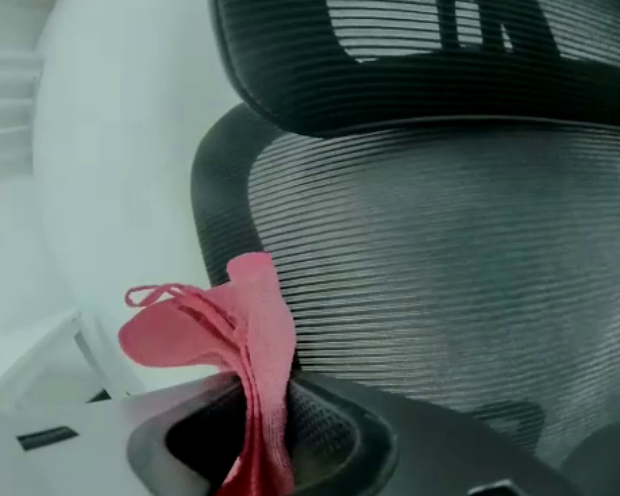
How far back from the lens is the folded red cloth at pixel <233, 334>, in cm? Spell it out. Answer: Nine centimetres
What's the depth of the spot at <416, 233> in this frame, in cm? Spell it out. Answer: Eleven centimetres
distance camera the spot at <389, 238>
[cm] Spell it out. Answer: Twelve centimetres
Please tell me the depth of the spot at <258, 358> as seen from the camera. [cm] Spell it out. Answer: Eight centimetres
